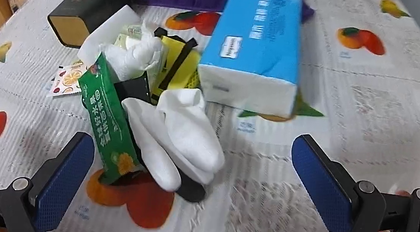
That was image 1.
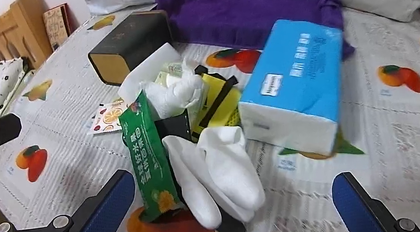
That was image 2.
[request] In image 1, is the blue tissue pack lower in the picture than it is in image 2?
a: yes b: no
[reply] b
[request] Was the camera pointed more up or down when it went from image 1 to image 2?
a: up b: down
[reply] a
